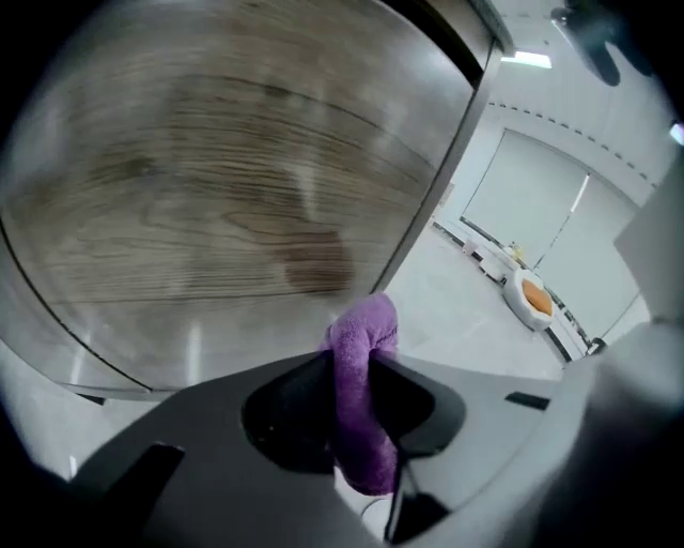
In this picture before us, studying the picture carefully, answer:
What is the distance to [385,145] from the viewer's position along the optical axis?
0.08 m

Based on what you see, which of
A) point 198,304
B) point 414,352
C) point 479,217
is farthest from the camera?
point 479,217

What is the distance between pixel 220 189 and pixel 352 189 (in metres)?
0.07

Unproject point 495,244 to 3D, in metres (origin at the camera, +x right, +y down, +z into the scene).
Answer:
(2.864, -0.555, 2.408)

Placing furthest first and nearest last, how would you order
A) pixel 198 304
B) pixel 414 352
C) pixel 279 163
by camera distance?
1. pixel 414 352
2. pixel 198 304
3. pixel 279 163

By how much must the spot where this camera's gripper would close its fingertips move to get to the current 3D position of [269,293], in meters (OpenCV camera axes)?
(-0.071, -0.037, 0.017)

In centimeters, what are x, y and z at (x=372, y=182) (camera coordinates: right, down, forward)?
(1.7, -5.7, 9.3)

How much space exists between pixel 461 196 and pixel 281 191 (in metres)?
3.98

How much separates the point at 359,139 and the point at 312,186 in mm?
36

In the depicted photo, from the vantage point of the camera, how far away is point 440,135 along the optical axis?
0.08 meters

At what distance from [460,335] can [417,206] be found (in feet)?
3.54

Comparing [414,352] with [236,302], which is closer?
[236,302]

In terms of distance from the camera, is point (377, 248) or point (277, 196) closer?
point (277, 196)

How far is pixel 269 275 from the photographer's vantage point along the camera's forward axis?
108mm

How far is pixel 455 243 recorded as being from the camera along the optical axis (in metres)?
2.89

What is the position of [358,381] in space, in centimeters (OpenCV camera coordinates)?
(0.8, 6.2, 8.3)

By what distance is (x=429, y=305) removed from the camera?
0.99 metres

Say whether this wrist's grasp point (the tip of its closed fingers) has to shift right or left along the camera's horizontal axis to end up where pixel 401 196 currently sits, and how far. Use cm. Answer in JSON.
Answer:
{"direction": "right", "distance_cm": 3.3}

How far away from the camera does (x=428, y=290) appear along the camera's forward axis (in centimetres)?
113.3

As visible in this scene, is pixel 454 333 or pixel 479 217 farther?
pixel 479 217

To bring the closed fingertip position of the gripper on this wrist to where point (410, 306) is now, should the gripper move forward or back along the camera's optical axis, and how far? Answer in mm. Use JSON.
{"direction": "forward", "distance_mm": 808}

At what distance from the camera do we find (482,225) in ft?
8.55

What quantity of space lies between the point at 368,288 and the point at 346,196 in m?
0.11

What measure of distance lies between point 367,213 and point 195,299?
13.8 centimetres

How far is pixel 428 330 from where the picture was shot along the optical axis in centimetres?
80.4

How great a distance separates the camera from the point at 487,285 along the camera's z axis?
181.4cm

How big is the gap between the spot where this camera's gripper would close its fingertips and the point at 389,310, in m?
0.04
